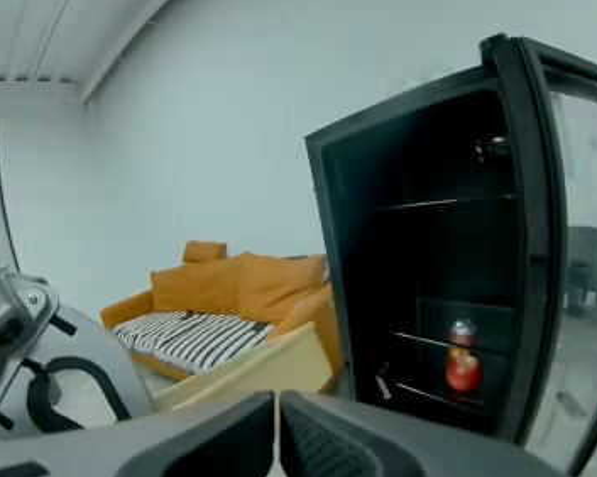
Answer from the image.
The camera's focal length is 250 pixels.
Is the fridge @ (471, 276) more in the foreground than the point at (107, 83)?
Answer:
Yes.
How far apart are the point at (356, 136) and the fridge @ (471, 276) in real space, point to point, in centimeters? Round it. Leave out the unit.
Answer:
43
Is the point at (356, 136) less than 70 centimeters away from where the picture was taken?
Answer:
Yes.
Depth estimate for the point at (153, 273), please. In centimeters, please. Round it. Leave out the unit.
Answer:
173
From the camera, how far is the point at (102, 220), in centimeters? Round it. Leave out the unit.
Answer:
207
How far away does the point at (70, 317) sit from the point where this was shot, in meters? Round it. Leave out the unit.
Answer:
0.11
